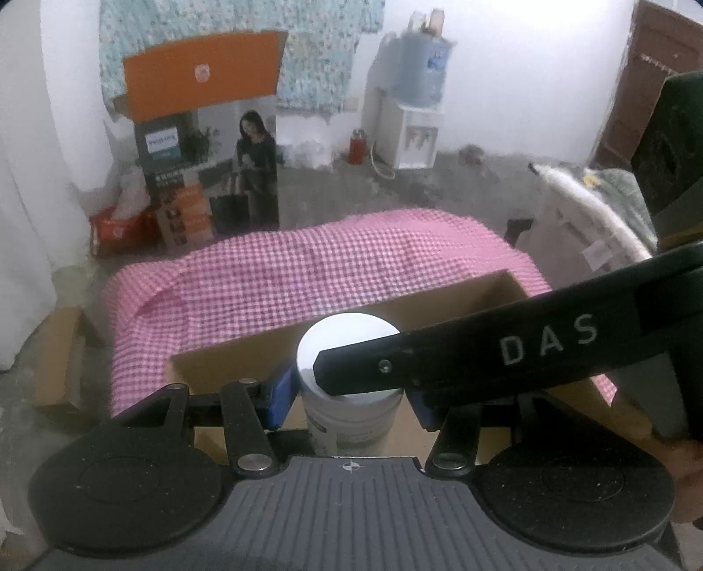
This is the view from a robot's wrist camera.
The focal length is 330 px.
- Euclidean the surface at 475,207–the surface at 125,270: 1452mm
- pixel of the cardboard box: 443,308
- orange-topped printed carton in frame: true
